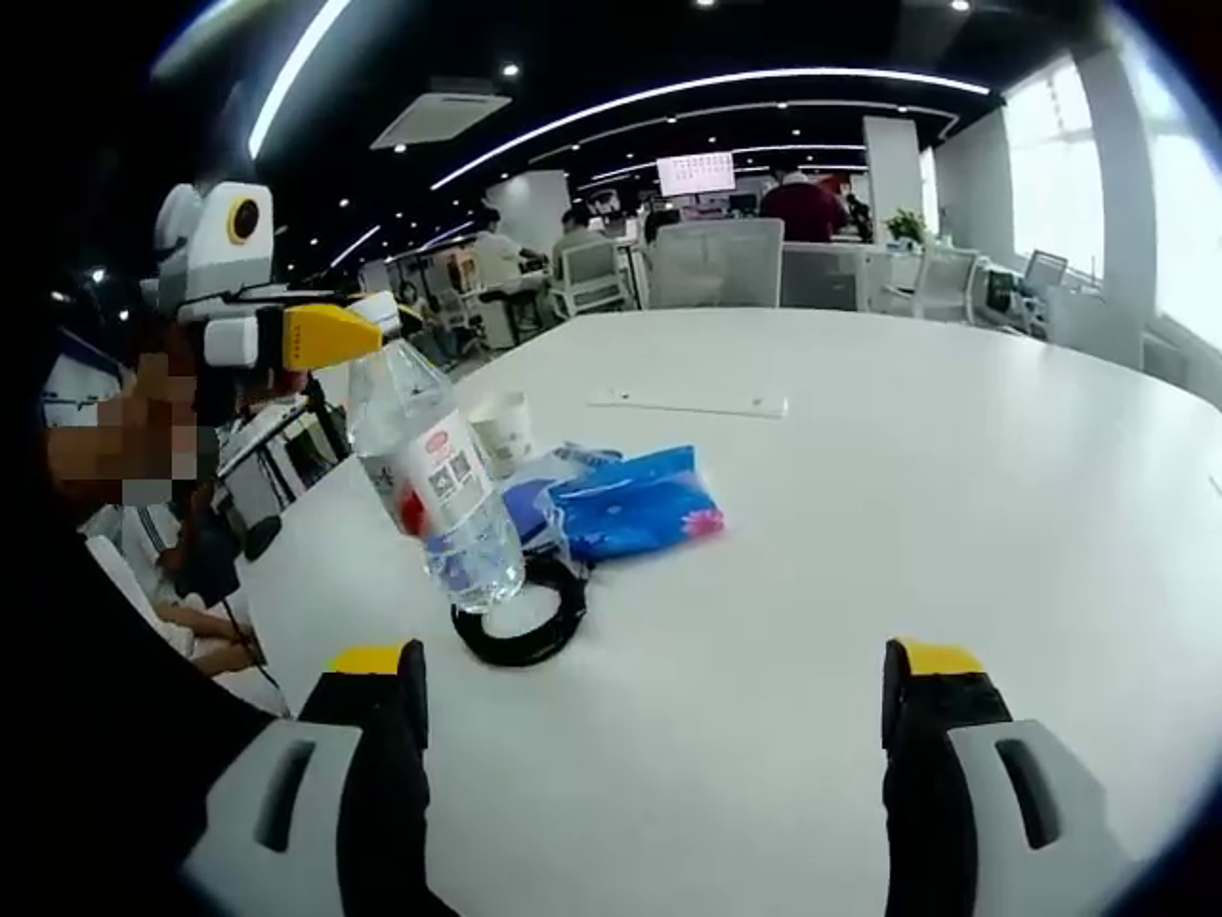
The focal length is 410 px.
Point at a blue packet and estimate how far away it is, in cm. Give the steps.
Position in the image: (642, 505)
Edge pixels: (557, 531), (700, 486)
Apparent size = √((700 - 557)² + (531 - 486)²) = 150 px
Real size ≈ 13.0 cm
Distance = focal length × real size / apparent size = 410 × 13.0 / 150 = 35.5 cm
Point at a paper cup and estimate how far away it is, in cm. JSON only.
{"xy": [499, 419], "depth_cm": 43.8}
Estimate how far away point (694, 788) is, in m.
0.177
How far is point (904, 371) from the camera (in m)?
0.565
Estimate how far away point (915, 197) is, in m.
3.009
